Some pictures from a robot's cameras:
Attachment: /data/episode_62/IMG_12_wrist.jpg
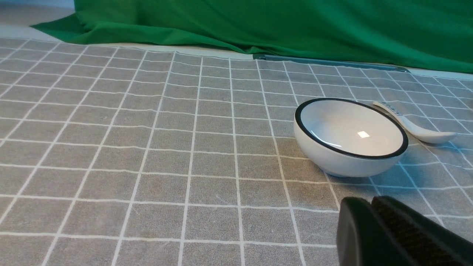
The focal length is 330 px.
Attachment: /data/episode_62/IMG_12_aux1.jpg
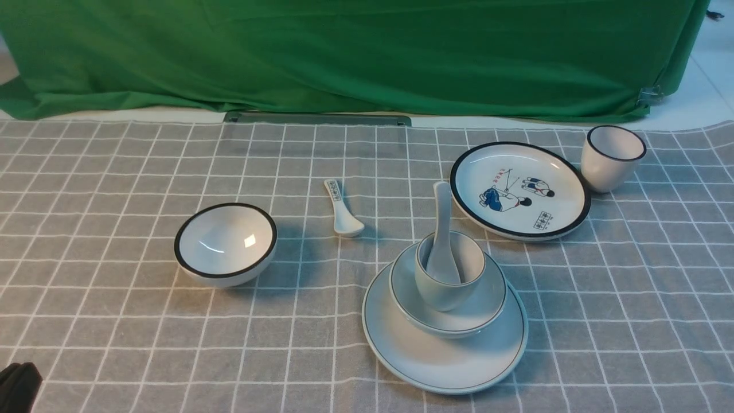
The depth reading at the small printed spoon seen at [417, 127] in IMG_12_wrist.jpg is 44.9 cm.
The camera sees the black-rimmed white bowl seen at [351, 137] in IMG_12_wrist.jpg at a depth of 37.5 cm.
